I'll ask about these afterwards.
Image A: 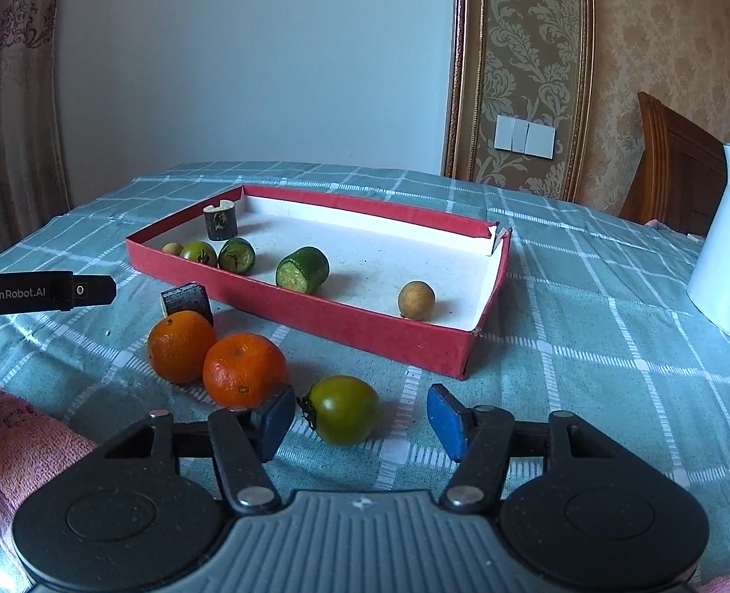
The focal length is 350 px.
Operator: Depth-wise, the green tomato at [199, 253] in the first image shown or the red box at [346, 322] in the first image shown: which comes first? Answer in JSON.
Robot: {"value": "red box"}
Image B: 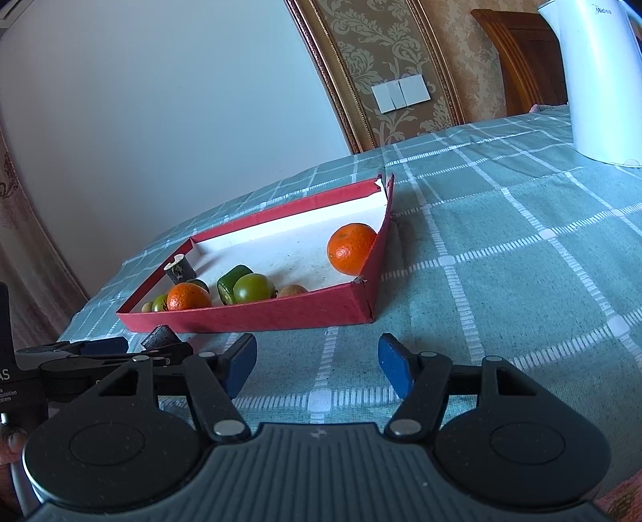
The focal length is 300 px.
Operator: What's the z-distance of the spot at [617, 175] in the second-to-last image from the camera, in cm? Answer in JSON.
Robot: {"value_cm": 87.5}
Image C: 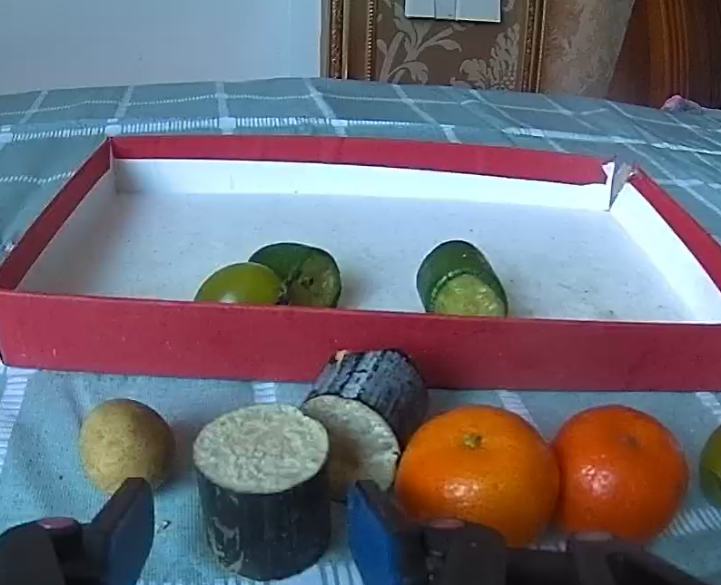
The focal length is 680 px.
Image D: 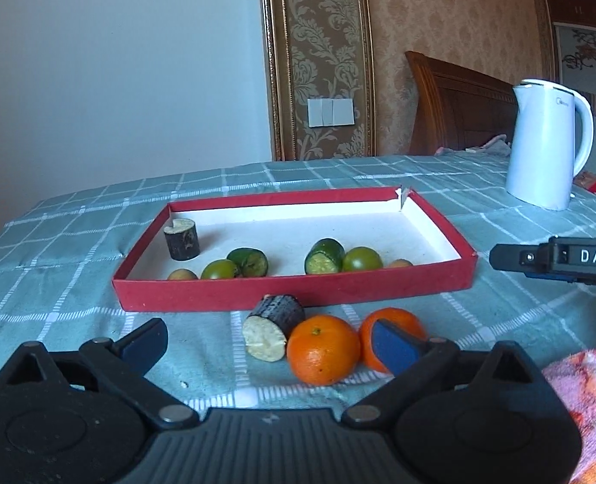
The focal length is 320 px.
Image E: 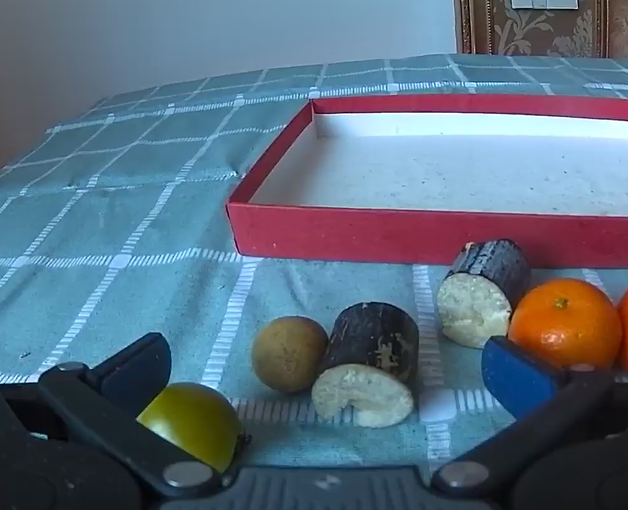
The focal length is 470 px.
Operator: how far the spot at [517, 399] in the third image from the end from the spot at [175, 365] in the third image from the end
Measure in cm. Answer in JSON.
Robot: {"value_cm": 12.4}
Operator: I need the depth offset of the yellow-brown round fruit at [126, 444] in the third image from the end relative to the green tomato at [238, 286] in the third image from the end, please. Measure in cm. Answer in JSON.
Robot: {"value_cm": -6.0}
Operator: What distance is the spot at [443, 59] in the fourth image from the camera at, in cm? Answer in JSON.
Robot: {"value_cm": 120.1}
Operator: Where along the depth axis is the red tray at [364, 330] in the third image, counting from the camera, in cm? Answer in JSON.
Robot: {"value_cm": 22.2}
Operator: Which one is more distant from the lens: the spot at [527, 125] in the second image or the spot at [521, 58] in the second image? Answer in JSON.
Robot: {"value": "spot at [521, 58] in the second image"}
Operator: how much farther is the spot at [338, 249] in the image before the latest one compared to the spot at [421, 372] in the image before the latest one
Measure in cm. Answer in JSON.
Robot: {"value_cm": 20.6}
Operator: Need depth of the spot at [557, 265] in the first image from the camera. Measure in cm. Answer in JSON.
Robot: {"value_cm": 35.2}
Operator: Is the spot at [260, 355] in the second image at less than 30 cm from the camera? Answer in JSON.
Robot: {"value": true}
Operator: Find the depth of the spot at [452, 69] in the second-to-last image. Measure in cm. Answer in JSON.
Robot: {"value_cm": 118.0}
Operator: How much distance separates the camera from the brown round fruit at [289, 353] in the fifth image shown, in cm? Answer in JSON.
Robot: {"value_cm": 17.0}
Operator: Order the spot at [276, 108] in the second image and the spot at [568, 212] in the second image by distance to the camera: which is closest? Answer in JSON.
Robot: {"value": "spot at [568, 212] in the second image"}
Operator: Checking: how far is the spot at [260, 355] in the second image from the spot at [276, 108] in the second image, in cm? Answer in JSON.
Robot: {"value_cm": 82.6}
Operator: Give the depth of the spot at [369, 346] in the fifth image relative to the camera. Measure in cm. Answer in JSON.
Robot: {"value_cm": 15.4}
